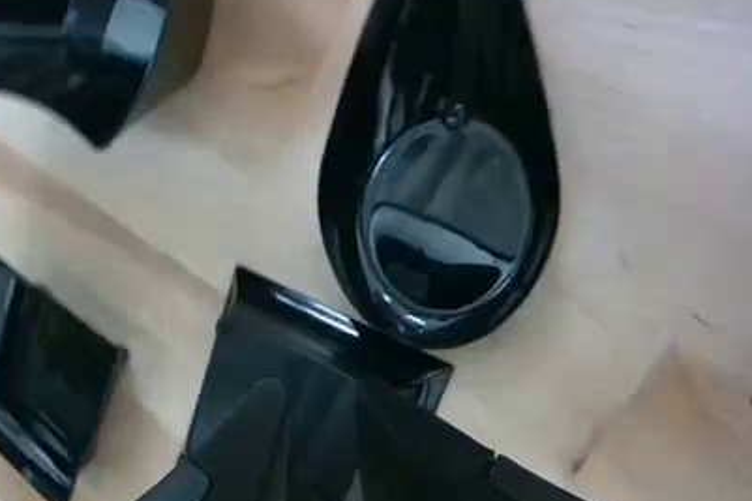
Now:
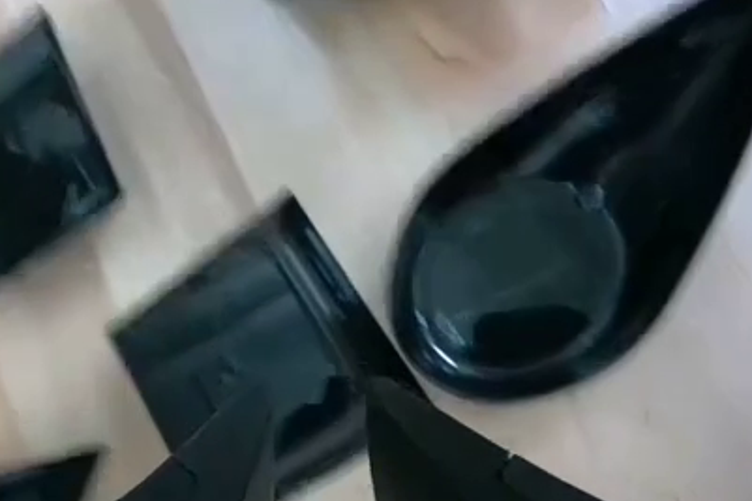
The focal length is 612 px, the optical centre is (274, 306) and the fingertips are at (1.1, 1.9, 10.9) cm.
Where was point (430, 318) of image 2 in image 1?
[391, 294]
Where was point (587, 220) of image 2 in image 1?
[463, 136]
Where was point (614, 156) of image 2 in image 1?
[453, 71]
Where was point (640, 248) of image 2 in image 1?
[514, 133]
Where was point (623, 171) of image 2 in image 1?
[466, 77]
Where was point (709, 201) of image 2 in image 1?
[527, 57]
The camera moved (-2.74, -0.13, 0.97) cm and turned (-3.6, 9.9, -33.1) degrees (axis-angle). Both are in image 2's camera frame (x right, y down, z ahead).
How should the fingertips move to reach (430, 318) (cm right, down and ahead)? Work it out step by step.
In image 1: (391, 294)
Lens distortion: small
Corrected for the turn = (391, 294) rotated by (3.6, -9.9, 33.1) degrees = (288, 293)
Shift in x = 288 − 430 = -142 px
Pixels from centre = 288 − 274 = 14 px
Depth = (focal length × move right − pixels from centre × move ahead) / shift = (612 × (-2.74) − 14 × 0.97) / (-142) = (-1676.88 − 13.58) / (-142) = -1690.46 / (-142) = 11.9 cm
Right of the camera = (x − centre x) × depth / focal length = (430 − 274) × 11.9 / 612 = 3.0 cm
Down from the camera = (y − centre y) × depth / focal length = (318 − 306) × 11.9 / 612 = 0.2 cm
Offset = (right, down, depth) − fingertips = (3.0, 0.2, 11.9) − (1.1, 1.9, 10.9) = (1.9, -1.7, 1.0) cm
Between the fingers? maybe
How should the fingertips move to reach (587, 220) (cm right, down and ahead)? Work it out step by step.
In image 1: (463, 136)
Lens distortion: small
Corrected for the turn = (463, 136) rotated by (3.6, -9.9, 33.1) degrees = (429, 203)
Shift in x = 429 − 587 = -158 px
Pixels from centre = 429 − 274 = 155 px
Depth = (focal length × move right − pixels from centre × move ahead) / shift = (612 × (-2.74) − 155 × 0.97) / (-158) = (-1676.88 − 150.35) / (-158) = -1827.23 / (-158) = 11.6 cm
Right of the camera = (x − centre x) × depth / focal length = (587 − 274) × 11.6 / 612 = 5.9 cm
Down from the camera = (y − centre y) × depth / focal length = (220 − 306) × 11.6 / 612 = -1.6 cm
Offset = (right, down, depth) − fingertips = (5.9, -1.6, 11.6) − (1.1, 1.9, 10.9) = (4.8, -3.5, 0.7) cm
Between the fingers? no
